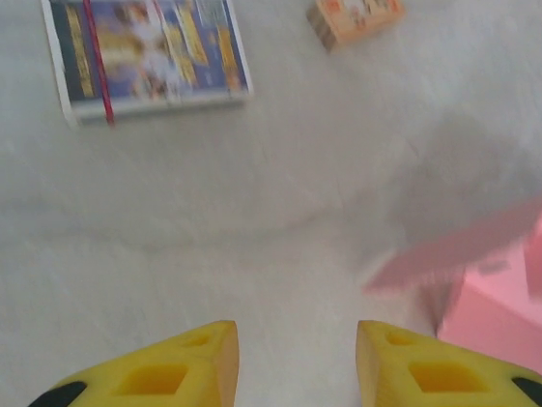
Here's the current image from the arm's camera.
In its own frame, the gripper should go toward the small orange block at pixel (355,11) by 4 cm right and 7 cm up.
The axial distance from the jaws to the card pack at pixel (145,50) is 12 cm.
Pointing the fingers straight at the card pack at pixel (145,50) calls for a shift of 7 cm left and 6 cm up.
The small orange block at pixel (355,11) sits 23 cm from the camera.
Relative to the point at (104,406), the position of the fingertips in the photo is higher.
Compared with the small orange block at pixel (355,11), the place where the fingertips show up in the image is lower.
